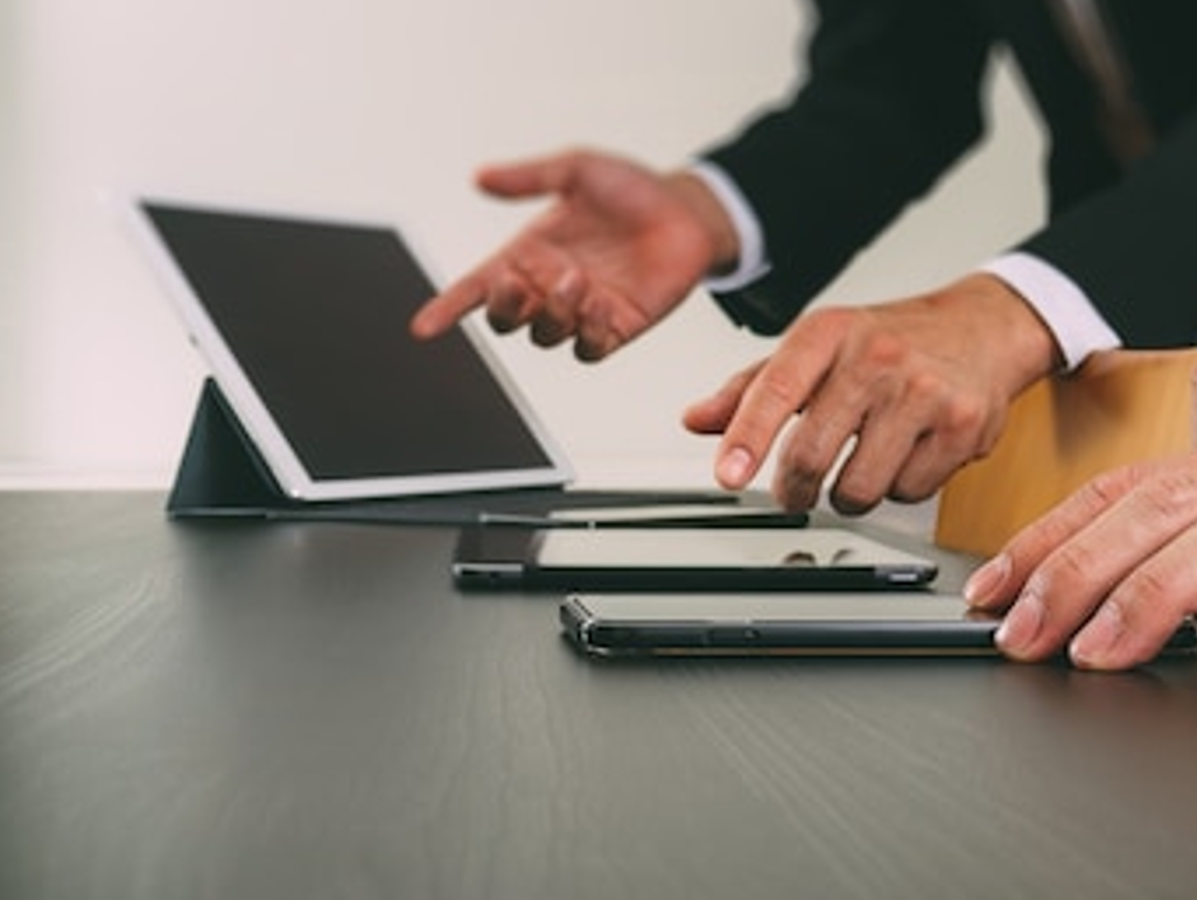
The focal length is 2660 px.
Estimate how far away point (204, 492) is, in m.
1.04
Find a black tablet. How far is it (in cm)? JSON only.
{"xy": [684, 558], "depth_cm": 77.9}
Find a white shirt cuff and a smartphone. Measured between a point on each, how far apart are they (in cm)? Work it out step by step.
White shirt cuff: at (1058, 306), depth ≈ 111.4 cm
Smartphone: at (792, 628), depth ≈ 67.4 cm
Gap across the image ≈ 20.2 cm
Depth gap = 111.4 - 67.4 = 44.0 cm
Distance = sqrt(gap across the image^2 + depth gap^2) = sqrt(20.2^2 + 44.0^2) = 48.4 cm
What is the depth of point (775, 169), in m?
1.46
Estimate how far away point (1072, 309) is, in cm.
111.6
